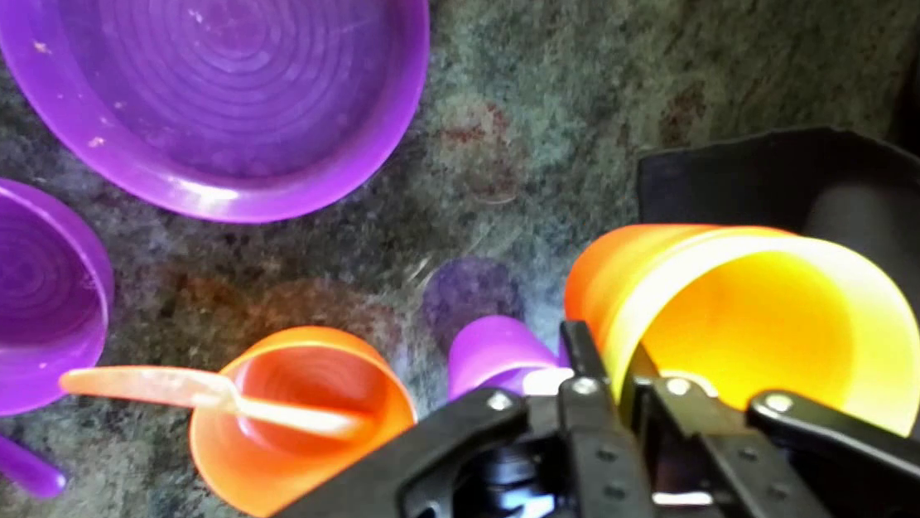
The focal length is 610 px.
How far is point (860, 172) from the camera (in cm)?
34.1
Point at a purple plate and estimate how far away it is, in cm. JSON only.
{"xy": [231, 102], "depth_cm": 30.2}
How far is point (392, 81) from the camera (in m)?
0.310
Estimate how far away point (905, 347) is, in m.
0.161
